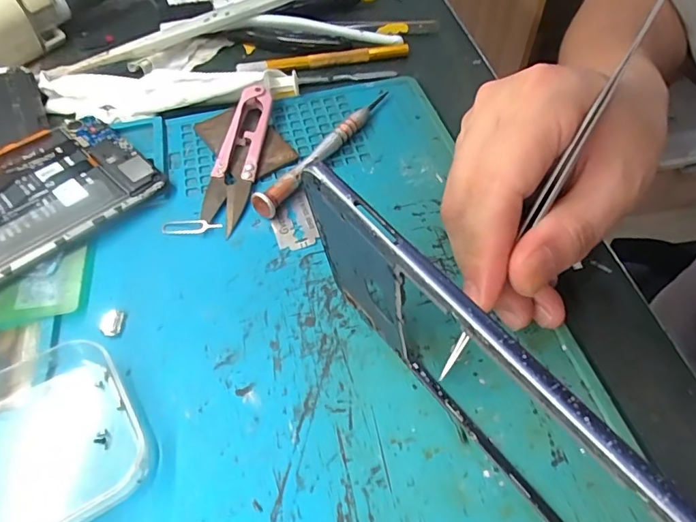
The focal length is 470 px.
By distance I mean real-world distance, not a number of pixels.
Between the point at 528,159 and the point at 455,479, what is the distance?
113 mm

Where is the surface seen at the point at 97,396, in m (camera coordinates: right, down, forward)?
(-0.097, 0.053, 0.181)

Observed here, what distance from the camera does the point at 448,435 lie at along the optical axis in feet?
0.563

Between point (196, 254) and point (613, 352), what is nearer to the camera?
point (613, 352)

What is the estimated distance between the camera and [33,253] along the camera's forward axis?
0.691ft

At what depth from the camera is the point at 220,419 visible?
0.583 ft

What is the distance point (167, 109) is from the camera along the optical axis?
0.921 ft

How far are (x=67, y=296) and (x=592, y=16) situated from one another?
363 mm

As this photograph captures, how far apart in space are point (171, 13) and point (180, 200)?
0.566ft

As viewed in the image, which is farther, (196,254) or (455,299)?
(196,254)

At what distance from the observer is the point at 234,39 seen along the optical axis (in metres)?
0.336

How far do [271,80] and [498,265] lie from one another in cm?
19.0

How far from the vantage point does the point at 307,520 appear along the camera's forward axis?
157mm

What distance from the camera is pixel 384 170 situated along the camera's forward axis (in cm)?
25.4

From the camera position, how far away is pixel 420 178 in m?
0.250

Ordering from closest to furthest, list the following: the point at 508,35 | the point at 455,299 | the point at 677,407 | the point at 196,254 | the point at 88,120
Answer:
the point at 455,299 → the point at 677,407 → the point at 196,254 → the point at 88,120 → the point at 508,35

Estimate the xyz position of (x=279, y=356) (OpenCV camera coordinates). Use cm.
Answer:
(-2.8, 3.9, 19.2)

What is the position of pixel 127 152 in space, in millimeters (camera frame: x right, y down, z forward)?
(-118, -58, 250)

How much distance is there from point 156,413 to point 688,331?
342 millimetres

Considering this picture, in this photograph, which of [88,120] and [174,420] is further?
[88,120]

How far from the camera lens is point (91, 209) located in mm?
226

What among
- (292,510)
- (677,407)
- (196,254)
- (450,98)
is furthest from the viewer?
(450,98)

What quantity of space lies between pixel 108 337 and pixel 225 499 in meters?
0.084
